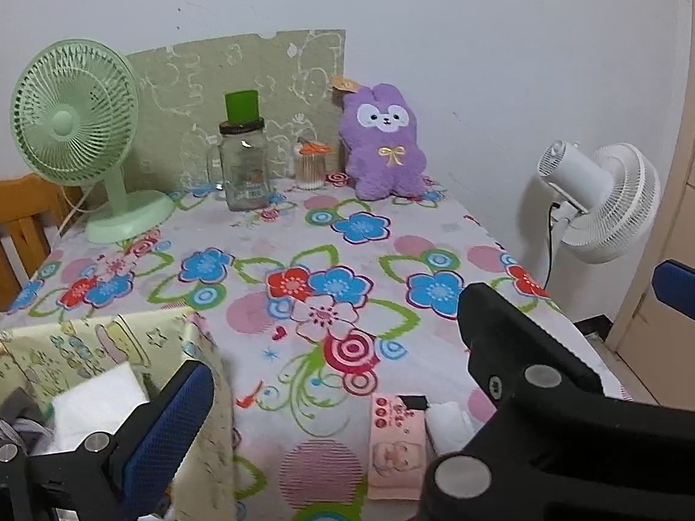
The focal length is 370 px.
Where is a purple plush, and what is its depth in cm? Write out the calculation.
Pixel: (379, 126)
Endpoints: (347, 148), (415, 137)
Apparent size = sqrt((415 - 347)^2 + (148 - 137)^2) = 69 px
Physical size: about 11.9 cm
Distance from the camera = focal length * physical size / apparent size = 370 * 11.9 / 69 = 63.8 cm
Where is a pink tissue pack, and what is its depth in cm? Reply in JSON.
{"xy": [399, 442], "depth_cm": 24.0}
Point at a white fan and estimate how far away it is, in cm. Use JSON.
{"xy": [610, 192], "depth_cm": 65.0}
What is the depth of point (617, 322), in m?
1.20
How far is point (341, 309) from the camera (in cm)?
37.8
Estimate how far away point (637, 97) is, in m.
0.77
